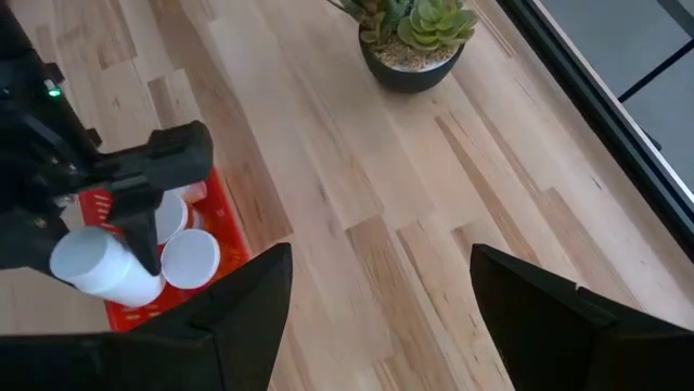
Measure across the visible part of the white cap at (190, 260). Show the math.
Physical size ≈ 4.4 cm
Edge pixels: (190, 229), (190, 288)
Size in pixels = 288 - 229 = 59 px
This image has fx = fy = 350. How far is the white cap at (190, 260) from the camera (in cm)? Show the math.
Depth = focal length · physical size / size in pixels = 350 · 4.4 / 59 = 26.1 cm
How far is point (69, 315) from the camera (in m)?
0.324
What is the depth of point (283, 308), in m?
0.095
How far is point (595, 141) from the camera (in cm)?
35.4
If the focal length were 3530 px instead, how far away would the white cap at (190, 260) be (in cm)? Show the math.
Depth = focal length · physical size / size in pixels = 3530 · 4.4 / 59 = 263.3 cm
